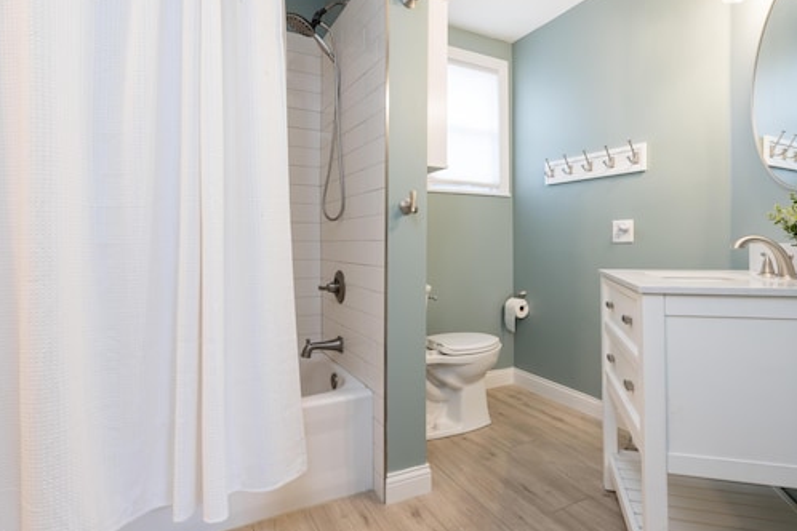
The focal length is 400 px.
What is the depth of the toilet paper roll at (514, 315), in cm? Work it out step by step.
Edges: (513, 296), (513, 333)
Actual size ≈ 23.7 cm
Size in pixels = 333 - 296 = 37 px
Depth = focal length * actual size / size in pixels = 400 * 23.7 / 37 = 256.2 cm
